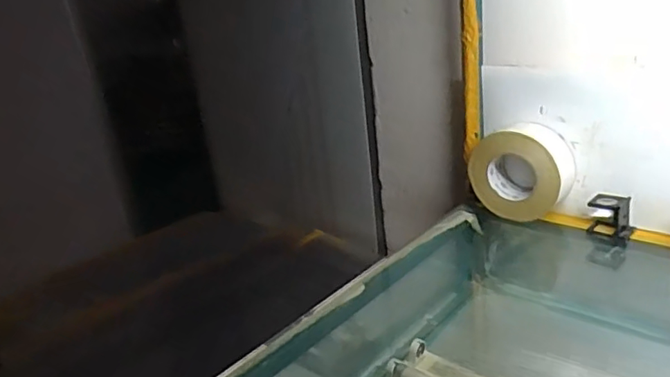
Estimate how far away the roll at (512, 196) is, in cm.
83.8
